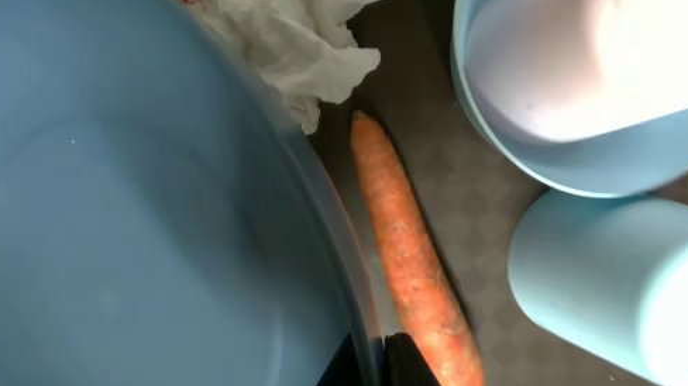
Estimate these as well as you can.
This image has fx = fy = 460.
Input: Need depth of the surface at (x=594, y=217) from the camera. Report lengths in mm. Format: JSON
Output: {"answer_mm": 170}
Input: How far into the scene is the surface at (x=126, y=97), counting from the camera? Report lengths in mm. Format: JSON
Output: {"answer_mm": 120}
Input: How far is the surface at (x=324, y=141) from where the picture was taken? Report lengths in mm. Format: JSON
Output: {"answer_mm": 198}
Input: So how far away from us is the surface at (x=164, y=272) in this picture? Report lengths in mm. Format: JSON
Output: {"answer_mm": 130}
